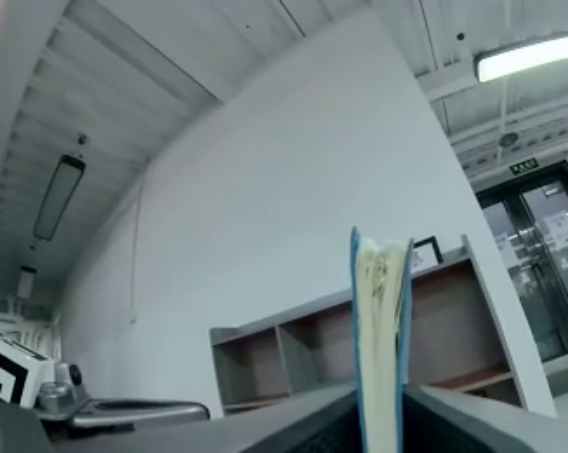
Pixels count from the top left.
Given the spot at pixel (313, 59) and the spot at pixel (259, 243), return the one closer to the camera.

The spot at pixel (259, 243).

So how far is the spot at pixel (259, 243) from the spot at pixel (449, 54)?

6.3 ft.

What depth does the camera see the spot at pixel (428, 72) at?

5.7 ft.

